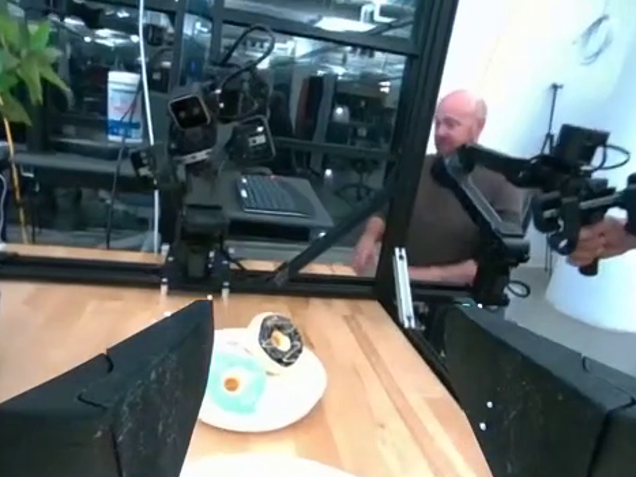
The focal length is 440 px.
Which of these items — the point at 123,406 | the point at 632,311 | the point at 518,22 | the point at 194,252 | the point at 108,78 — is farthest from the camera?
the point at 518,22

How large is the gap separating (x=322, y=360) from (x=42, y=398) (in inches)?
23.58

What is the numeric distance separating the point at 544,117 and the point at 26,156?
3728 mm

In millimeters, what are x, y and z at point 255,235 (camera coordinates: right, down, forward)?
(-159, -8, 1108)

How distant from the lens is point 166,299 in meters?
0.743

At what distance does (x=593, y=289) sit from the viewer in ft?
10.305

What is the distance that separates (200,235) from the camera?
0.765 meters

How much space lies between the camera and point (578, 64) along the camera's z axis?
347.9cm

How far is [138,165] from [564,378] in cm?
58.0

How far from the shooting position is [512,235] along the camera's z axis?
88.5 centimetres

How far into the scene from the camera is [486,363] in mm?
89

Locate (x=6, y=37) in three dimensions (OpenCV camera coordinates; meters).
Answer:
(-0.270, -0.174, 0.365)

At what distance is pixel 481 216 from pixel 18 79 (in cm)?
80.0

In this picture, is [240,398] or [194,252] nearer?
[240,398]

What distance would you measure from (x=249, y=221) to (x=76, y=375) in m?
1.035

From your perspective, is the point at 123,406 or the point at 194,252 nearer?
the point at 123,406

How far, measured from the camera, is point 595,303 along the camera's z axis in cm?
313.7

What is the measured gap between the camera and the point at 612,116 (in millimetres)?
3175

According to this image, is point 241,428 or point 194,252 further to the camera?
point 194,252

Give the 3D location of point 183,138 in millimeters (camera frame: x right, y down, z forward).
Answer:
(-174, -129, 560)

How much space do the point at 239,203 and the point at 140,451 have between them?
3.599ft

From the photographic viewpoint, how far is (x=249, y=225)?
3.592 feet

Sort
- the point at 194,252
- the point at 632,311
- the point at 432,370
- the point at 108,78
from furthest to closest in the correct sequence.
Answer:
the point at 632,311 → the point at 108,78 → the point at 194,252 → the point at 432,370
